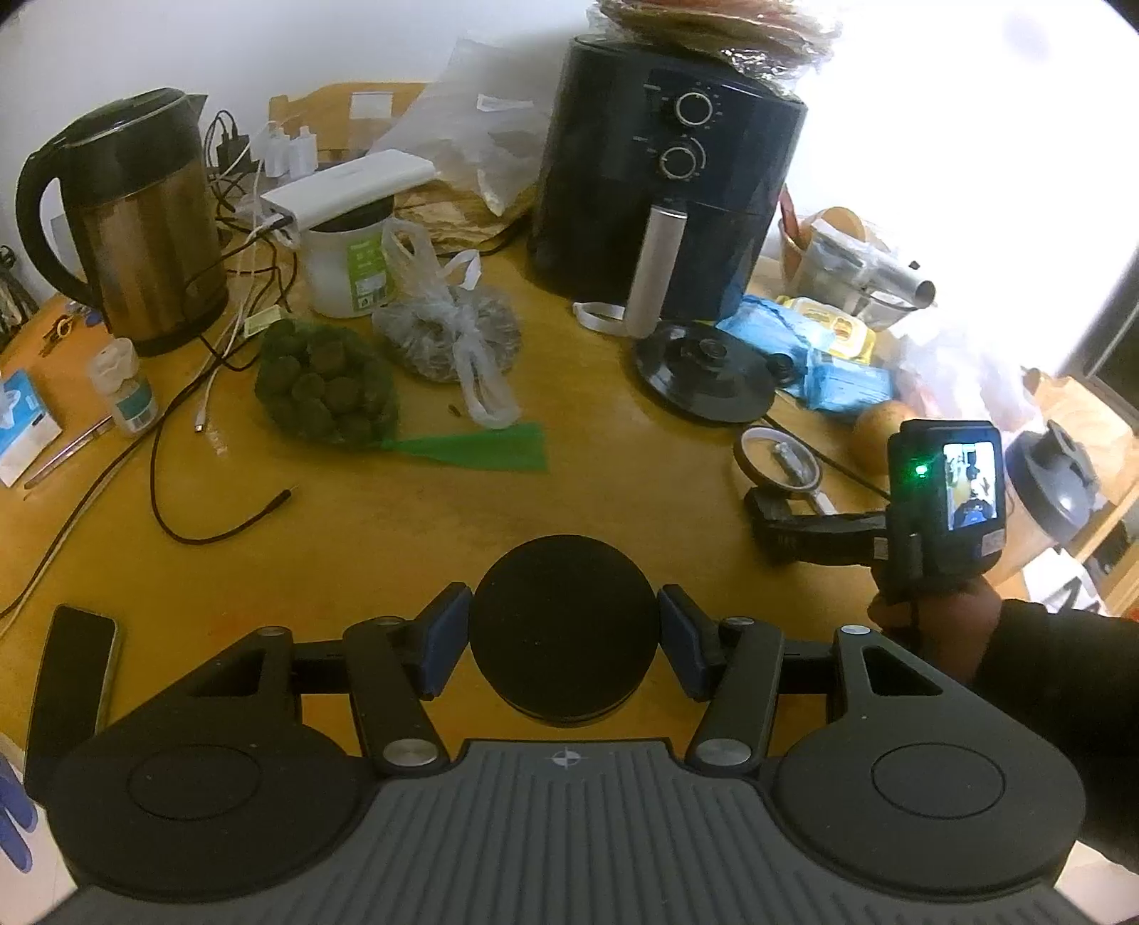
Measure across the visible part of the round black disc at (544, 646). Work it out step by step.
Real span ≈ 4.7 cm
Edges: (498, 693), (630, 561)
Span in the image = √((630 - 498)² + (693 - 561)²) = 187 px
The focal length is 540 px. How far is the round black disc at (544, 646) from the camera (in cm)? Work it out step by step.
Depth = focal length × real span / span in the image = 540 × 4.7 / 187 = 13.6 cm
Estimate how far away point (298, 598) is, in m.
0.302
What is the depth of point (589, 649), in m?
0.126
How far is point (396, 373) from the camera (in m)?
0.418
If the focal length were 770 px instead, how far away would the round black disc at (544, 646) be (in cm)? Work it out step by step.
Depth = focal length × real span / span in the image = 770 × 4.7 / 187 = 19.4 cm
